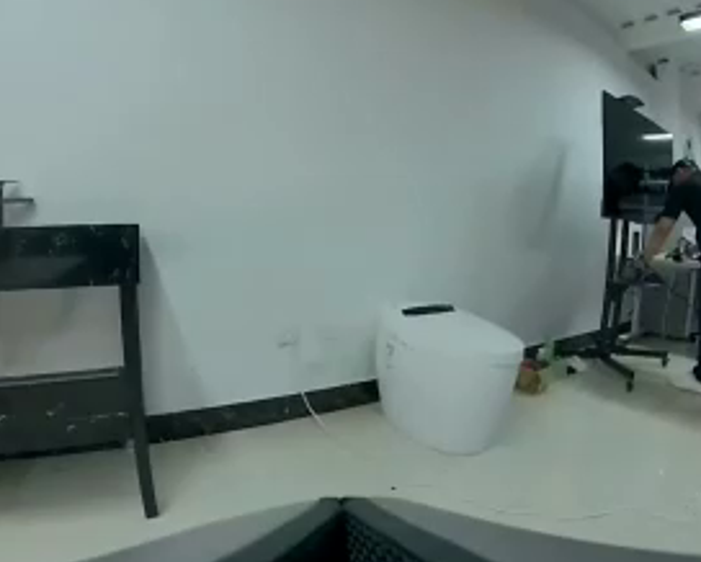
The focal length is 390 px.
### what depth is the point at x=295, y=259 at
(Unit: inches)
About 66.4 inches

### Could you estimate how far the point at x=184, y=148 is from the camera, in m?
About 1.414 metres

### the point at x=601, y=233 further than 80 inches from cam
Yes

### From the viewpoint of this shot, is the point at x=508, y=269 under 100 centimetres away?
No

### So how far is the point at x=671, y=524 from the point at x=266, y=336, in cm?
About 166.8 centimetres

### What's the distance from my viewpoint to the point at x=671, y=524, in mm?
About 912 millimetres

